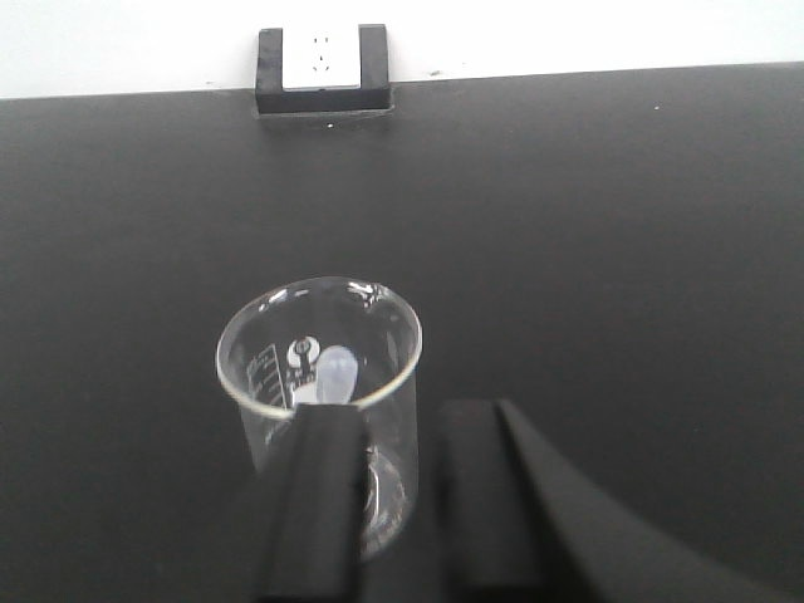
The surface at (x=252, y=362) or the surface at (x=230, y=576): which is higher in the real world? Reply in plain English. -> The surface at (x=230, y=576) is higher.
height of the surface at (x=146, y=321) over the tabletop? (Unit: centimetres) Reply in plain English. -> It's 0.0cm up.
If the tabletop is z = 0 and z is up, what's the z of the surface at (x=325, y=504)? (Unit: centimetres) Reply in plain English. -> Its height is 17.1cm.
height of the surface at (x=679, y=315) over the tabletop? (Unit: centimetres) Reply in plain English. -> It's 0.0cm up.
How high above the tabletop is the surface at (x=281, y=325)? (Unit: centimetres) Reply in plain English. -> Its height is 7.9cm.
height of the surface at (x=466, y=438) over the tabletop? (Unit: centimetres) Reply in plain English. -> Its height is 16.2cm.
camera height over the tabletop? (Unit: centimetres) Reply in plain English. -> The camera is at 24.1cm.
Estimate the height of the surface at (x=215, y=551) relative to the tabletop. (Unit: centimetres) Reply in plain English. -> Its height is 17.5cm.
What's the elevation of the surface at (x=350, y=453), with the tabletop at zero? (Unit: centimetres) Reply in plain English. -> It's 16.7cm up.
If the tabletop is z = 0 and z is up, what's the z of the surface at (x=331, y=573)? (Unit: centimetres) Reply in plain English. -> Its height is 17.5cm.
